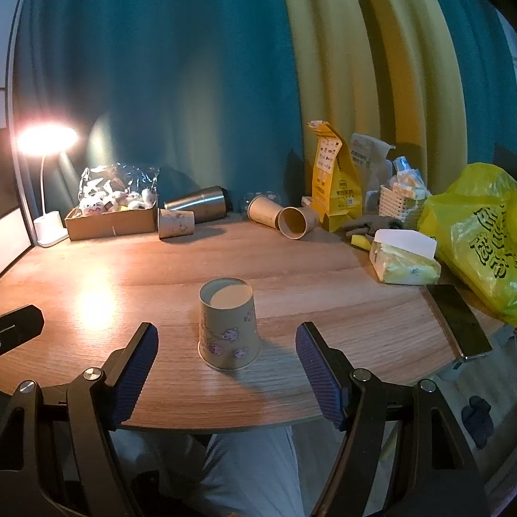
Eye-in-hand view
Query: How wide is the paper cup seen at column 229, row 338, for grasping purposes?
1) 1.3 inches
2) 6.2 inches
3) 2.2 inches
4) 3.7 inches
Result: 3
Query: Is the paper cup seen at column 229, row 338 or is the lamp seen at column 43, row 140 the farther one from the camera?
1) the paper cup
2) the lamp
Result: 2
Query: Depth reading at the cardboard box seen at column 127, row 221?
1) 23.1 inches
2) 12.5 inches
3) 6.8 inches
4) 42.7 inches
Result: 1
